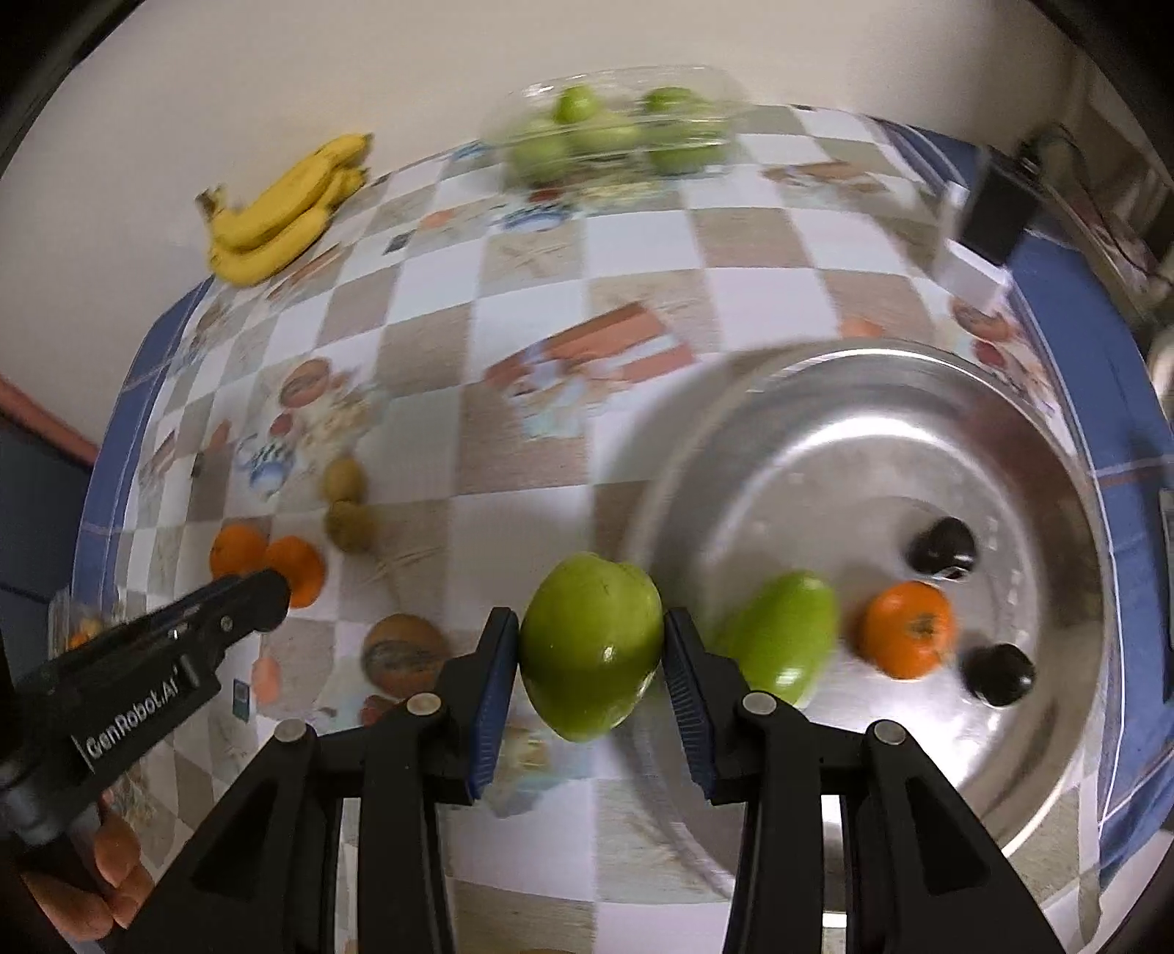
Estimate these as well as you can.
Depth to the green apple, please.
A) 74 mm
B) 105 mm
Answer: B
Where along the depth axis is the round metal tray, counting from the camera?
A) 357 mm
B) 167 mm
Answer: B
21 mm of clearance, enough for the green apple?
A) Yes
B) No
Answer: B
